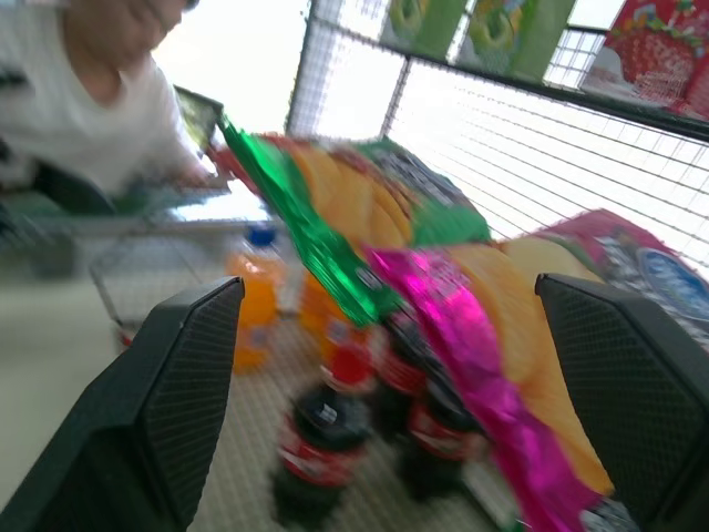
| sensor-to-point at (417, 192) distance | 264 mm. |
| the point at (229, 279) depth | 95 mm. |
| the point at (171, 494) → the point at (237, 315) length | 40 mm. |
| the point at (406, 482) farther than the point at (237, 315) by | 290 mm. |
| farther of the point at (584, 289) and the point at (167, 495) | The point at (584, 289). |
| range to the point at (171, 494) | 64 mm. |
